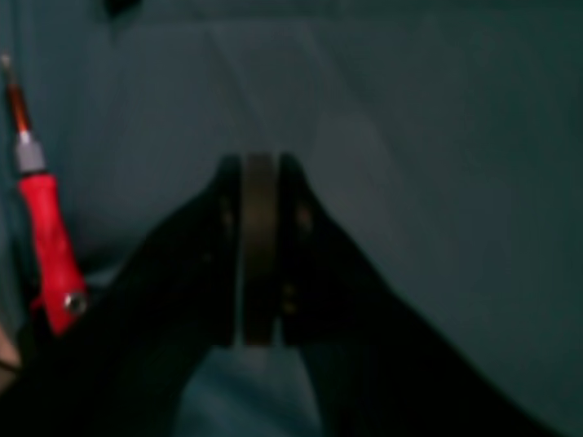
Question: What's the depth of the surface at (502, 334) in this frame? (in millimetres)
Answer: around 158 mm

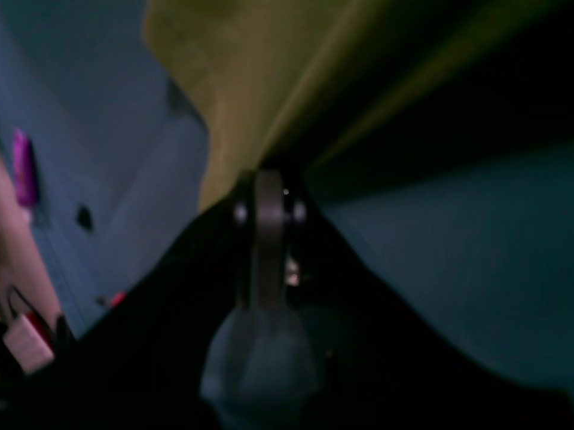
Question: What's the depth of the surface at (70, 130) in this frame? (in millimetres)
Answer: around 211 mm

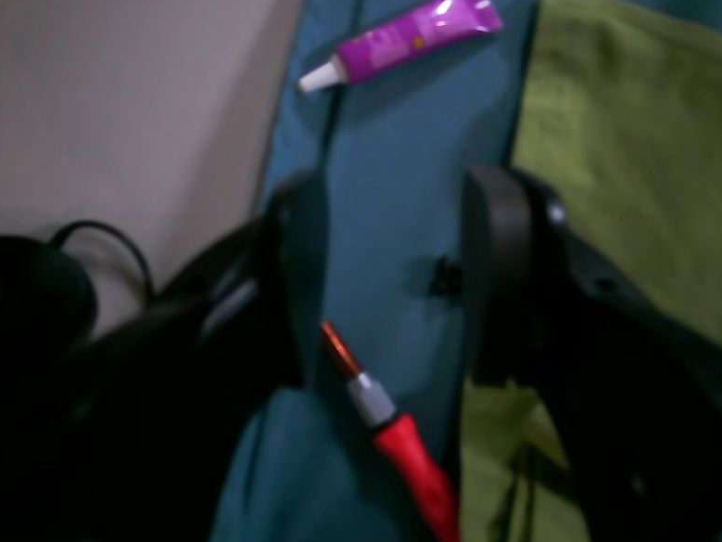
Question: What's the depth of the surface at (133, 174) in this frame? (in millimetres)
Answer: around 216 mm

